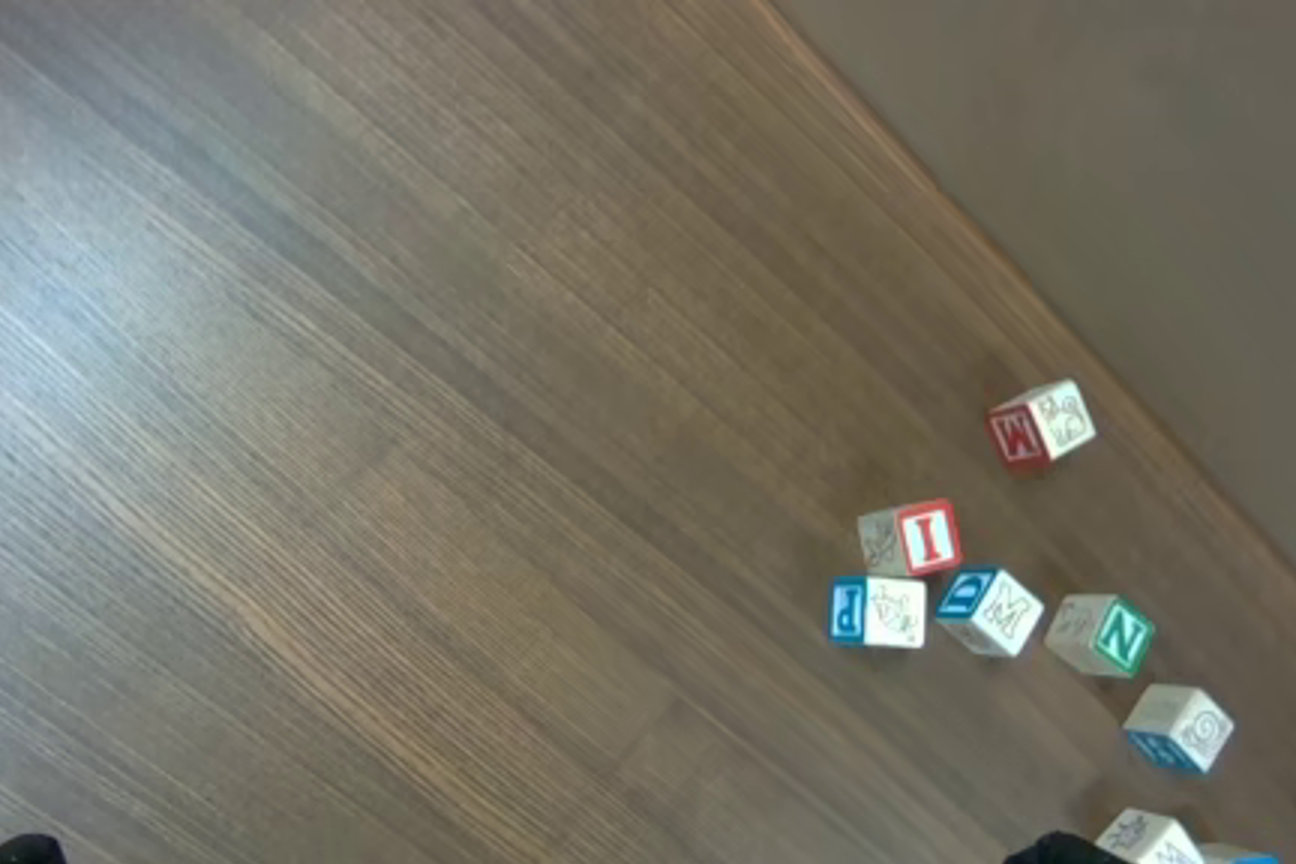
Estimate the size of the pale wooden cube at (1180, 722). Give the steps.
Actual span ≈ 4.2 cm
Opposite edges: (1156, 764), (1199, 692)
Span in pixels = sqrt((1199 - 1156)^2 + (764 - 692)^2) = 84 px
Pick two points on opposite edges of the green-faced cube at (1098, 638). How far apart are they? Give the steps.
Actual span ≈ 4.0 cm
Opposite edges: (1083, 669), (1119, 597)
Span in pixels = sqrt((1119 - 1083)^2 + (669 - 597)^2) = 80 px
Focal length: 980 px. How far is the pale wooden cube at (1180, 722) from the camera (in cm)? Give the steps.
Depth = focal length * actual span / span in pixels = 980 * 4.2 / 84 = 49.0 cm
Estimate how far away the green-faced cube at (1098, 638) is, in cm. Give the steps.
Depth = focal length * actual span / span in pixels = 980 * 4.0 / 80 = 49.0 cm
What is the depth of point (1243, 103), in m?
0.37
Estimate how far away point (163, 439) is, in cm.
38.2
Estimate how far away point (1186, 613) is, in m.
0.51
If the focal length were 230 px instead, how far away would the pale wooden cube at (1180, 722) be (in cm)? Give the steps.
Depth = focal length * actual span / span in pixels = 230 * 4.2 / 84 = 11.5 cm
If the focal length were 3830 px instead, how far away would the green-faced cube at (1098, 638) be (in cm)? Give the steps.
Depth = focal length * actual span / span in pixels = 3830 * 4.0 / 80 = 191.5 cm
